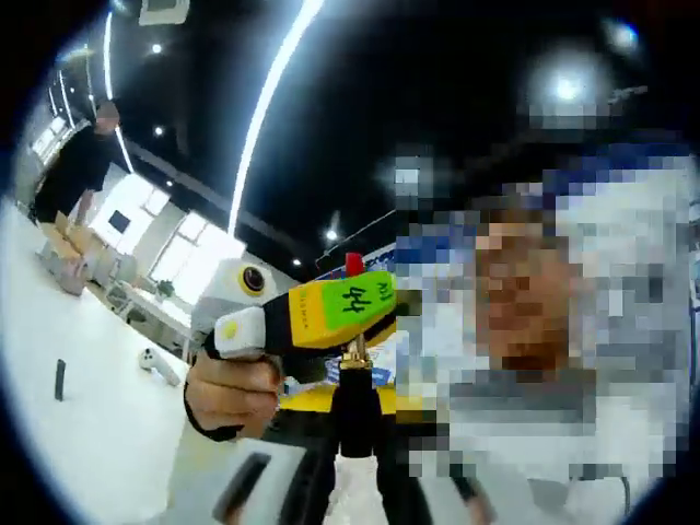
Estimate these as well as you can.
**camera distance: point (206, 229) less than point (247, 378)? Reply YES or NO.**
NO

**What's the depth of point (171, 218) in this frame?**
It's 3.58 meters away.

**Could you work out the distance between point (247, 378) and point (171, 218)?**
Close to 5.28 meters.

